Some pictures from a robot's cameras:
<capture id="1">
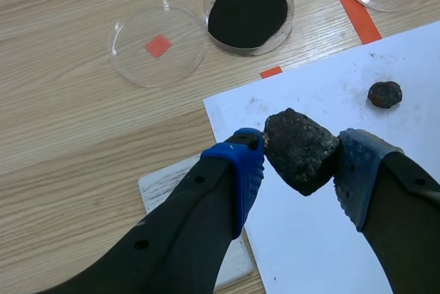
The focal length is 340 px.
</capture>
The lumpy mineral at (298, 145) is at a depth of 13.9 cm.
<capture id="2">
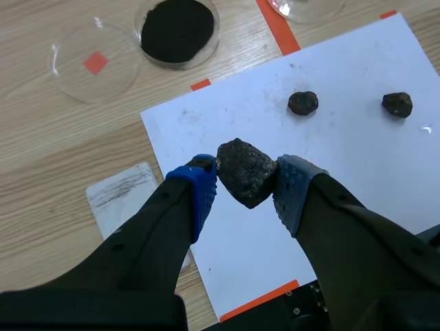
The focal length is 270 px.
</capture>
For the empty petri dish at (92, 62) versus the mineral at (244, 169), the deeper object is the empty petri dish.
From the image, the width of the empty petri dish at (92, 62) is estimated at 9.2 cm.
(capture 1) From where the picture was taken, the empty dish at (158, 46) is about 32.5 cm away.
